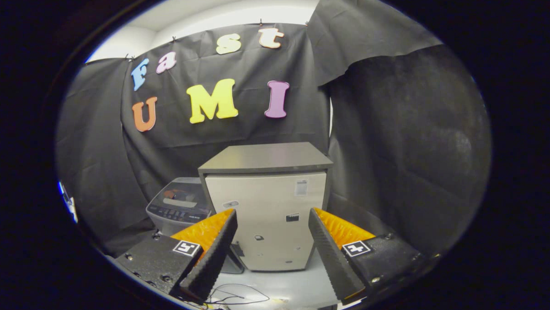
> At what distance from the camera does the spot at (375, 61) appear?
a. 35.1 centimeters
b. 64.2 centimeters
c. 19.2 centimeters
a. 35.1 centimeters
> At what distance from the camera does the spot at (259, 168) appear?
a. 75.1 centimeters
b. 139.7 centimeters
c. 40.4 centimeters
c. 40.4 centimeters
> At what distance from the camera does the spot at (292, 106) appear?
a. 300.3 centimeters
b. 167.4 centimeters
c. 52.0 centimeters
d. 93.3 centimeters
d. 93.3 centimeters
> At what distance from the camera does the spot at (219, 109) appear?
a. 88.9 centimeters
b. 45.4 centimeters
a. 88.9 centimeters
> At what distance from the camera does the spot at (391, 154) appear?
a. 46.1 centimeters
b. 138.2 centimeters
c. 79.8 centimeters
a. 46.1 centimeters
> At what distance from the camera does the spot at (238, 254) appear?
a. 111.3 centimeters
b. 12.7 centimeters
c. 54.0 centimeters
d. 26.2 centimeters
c. 54.0 centimeters
